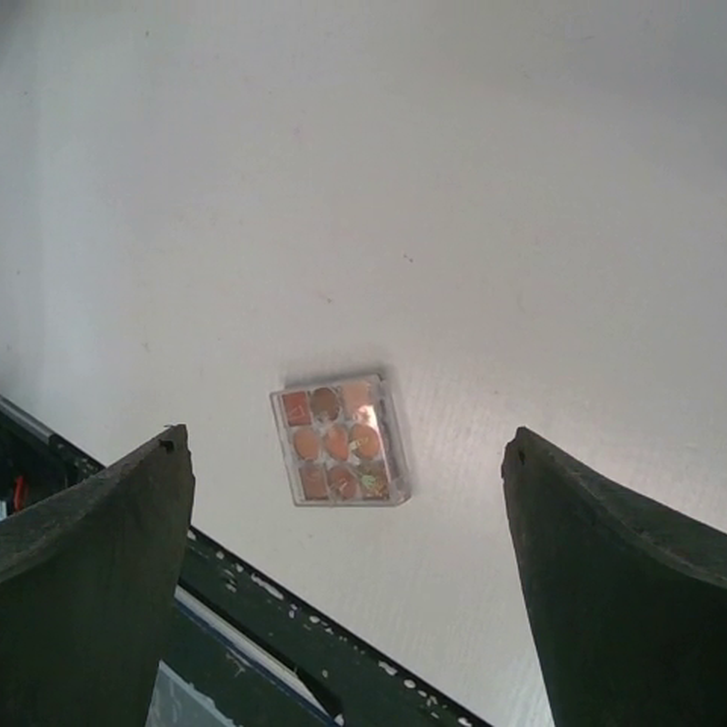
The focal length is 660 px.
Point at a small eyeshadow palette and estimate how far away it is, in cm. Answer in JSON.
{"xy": [343, 455], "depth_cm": 33.9}
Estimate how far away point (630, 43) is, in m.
0.230
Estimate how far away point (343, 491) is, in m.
0.343
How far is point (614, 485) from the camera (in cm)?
10.9
